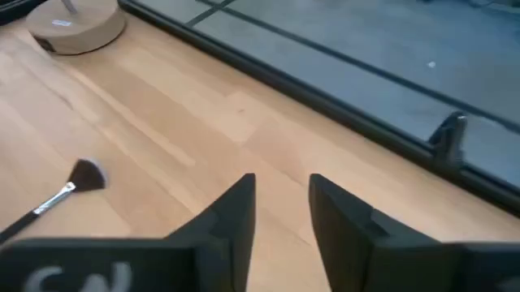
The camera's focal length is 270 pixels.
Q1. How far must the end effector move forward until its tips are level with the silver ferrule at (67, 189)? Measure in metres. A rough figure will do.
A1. 0.15

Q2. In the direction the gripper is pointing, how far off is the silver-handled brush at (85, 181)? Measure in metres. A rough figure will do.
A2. 0.16

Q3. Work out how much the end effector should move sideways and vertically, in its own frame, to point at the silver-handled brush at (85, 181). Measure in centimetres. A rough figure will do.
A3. 20 left and 8 down

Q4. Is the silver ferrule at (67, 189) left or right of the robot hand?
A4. left

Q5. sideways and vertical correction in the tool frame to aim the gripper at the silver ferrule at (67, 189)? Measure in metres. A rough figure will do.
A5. 0.21 left and 0.08 down

